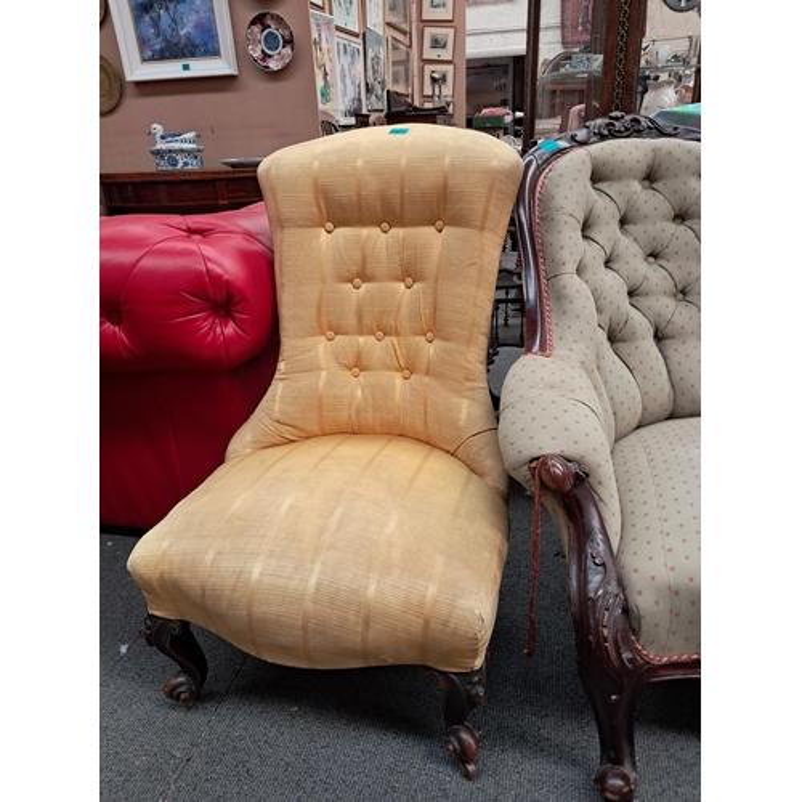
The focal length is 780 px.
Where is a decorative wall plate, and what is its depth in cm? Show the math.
Pixel: (270, 42)
Edge pixels: (262, 12), (276, 69)
Span in the image = sqrt((276 - 262)^2 + (69 - 12)^2) = 59 px
True span ≈ 21.6 cm
Distance from the camera = focal length * true span / span in the image = 780 * 21.6 / 59 = 285.6 cm
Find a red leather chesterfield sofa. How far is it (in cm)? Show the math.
Pixel: (177, 350)
Edge pixels: (138, 526), (209, 215)
Span in the image = sqrt((209 - 138)^2 + (526 - 215)^2) = 319 px
True span ≈ 64.8 cm
Distance from the camera = focal length * true span / span in the image = 780 * 64.8 / 319 = 158.4 cm
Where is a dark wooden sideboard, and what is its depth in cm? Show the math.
Pixel: (178, 191)
Edge pixels: (101, 194), (259, 188)
Span in the image = sqrt((259 - 101)^2 + (194 - 188)^2) = 158 px
True span ≈ 56.5 cm
Distance from the camera = focal length * true span / span in the image = 780 * 56.5 / 158 = 278.9 cm
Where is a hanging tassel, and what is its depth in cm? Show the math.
Pixel: (534, 557)
Edge pixels: (530, 658), (538, 461)
Span in the image = sqrt((538 - 530)^2 + (658 - 461)^2) = 197 px
True span ≈ 30.5 cm
Distance from the camera = focal length * true span / span in the image = 780 * 30.5 / 197 = 120.8 cm
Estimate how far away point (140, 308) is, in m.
1.509
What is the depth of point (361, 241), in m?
1.513
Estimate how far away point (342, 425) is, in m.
1.555
